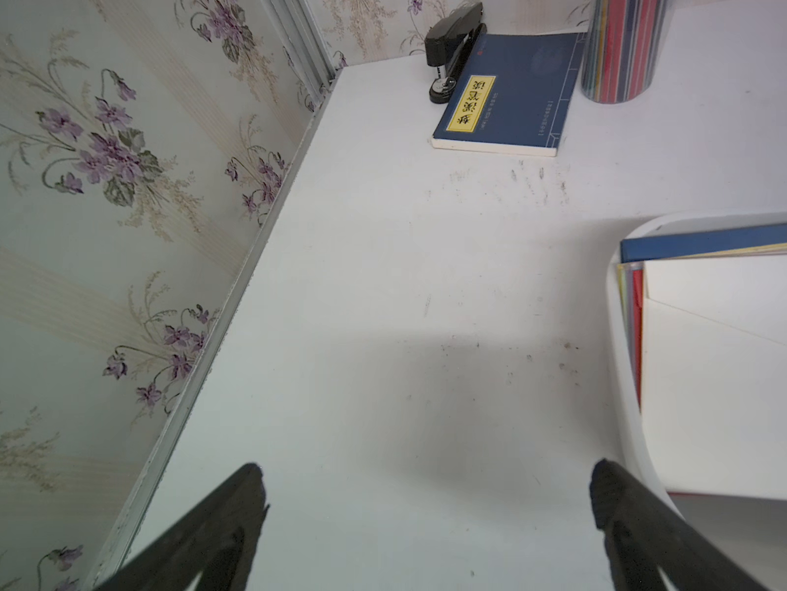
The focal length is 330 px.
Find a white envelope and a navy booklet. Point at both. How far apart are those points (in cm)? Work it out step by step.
White envelope: at (773, 341), depth ≈ 14.4 cm
Navy booklet: at (507, 107), depth ≈ 34.9 cm
Gap across the image ≈ 21.4 cm
Depth gap = 34.9 − 14.4 = 20.5 cm
Distance = √(gap across the image² + depth gap²) = √(21.4² + 20.5²) = 29.6 cm
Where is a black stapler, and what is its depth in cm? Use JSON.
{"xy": [452, 35], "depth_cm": 36.0}
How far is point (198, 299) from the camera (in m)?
0.357
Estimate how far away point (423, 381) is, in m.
0.239
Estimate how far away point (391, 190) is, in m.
0.342
